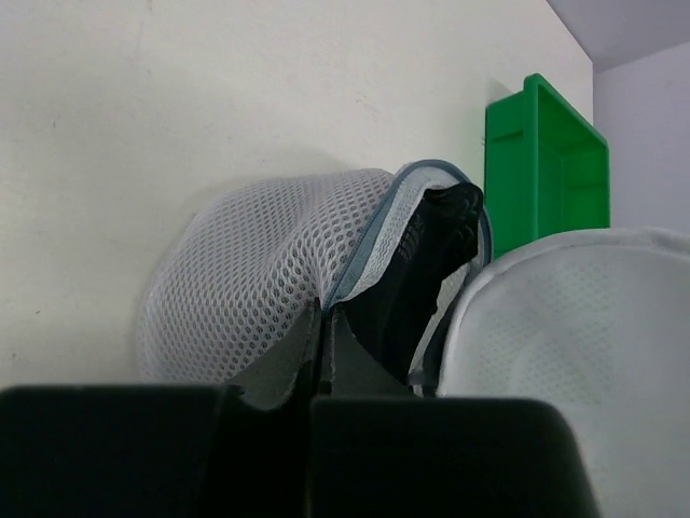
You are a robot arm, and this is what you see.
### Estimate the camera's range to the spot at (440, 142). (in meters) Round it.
0.42 meters

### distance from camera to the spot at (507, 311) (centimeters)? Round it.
19 centimeters

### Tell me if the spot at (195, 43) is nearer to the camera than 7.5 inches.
No

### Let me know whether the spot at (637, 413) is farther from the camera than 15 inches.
No

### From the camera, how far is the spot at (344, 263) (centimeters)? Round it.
14 centimeters

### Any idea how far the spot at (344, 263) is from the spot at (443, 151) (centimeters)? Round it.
31 centimeters

